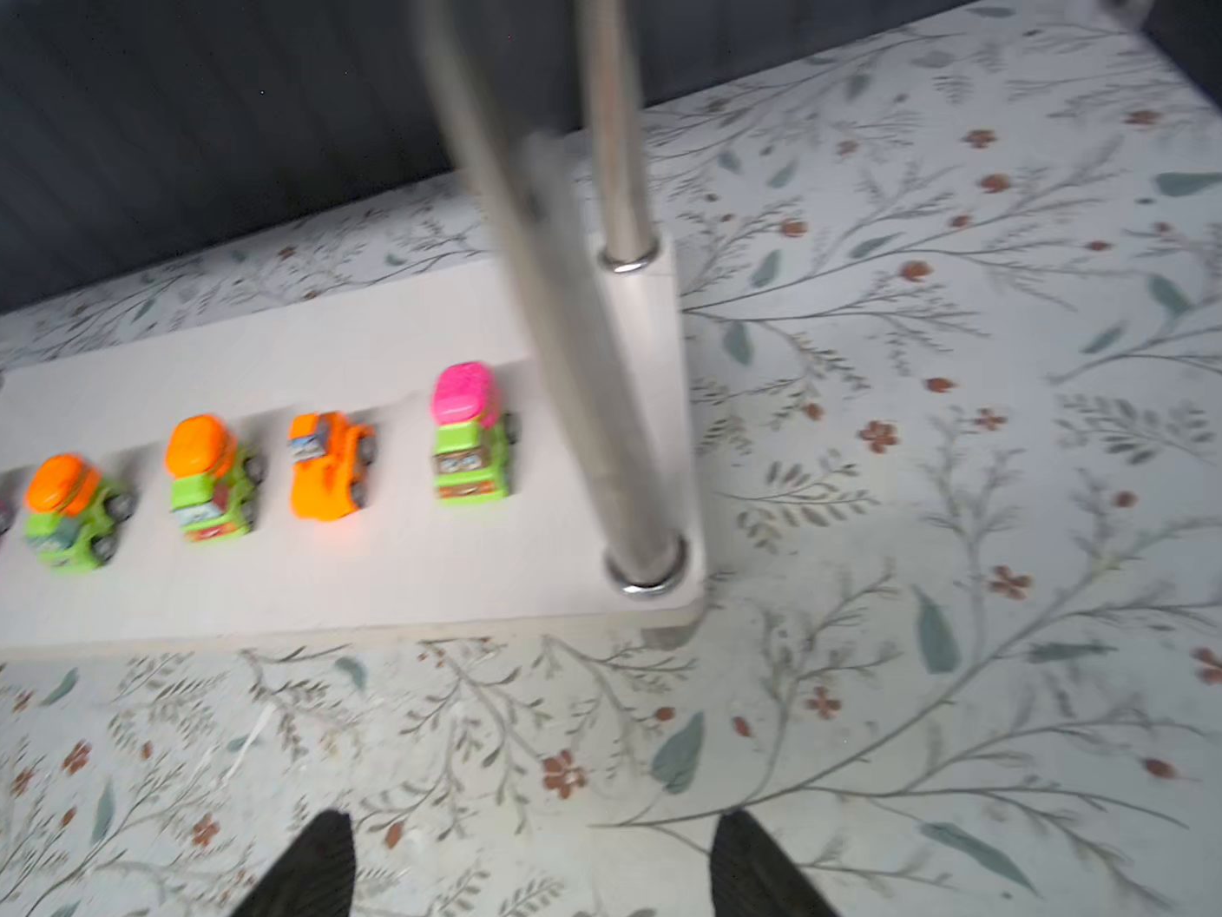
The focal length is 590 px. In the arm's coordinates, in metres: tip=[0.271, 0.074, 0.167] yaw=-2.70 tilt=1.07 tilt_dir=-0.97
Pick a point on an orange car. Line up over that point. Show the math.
Orange car: pixel (330, 443)
Spot straight below the gripper: (646, 884)
Offset right in the image ≈ -0.110 m
Offset up in the image ≈ 0.154 m
Image right, in the arm's axes = (cos(yaw), sin(yaw)) = (cos(-2.70), sin(-2.70)) = (-0.904, -0.427)
Image up, in the arm's axes = (-sin(yaw), cos(yaw)) = (0.427, -0.904)
Move = offset right · image right + offset up · image up = -0.110 · (-0.904, -0.427) + 0.154 · (0.427, -0.904) = (0.165, -0.092) m
Target = tip + move = (0.271, 0.074) + (0.165, -0.092) = (0.436, -0.018) m
Length of the move = √(0.165² + (-0.092)²) = 0.189 m
Lined up already (within 0.02 m)? 0.189 ≥ 0.02, so no
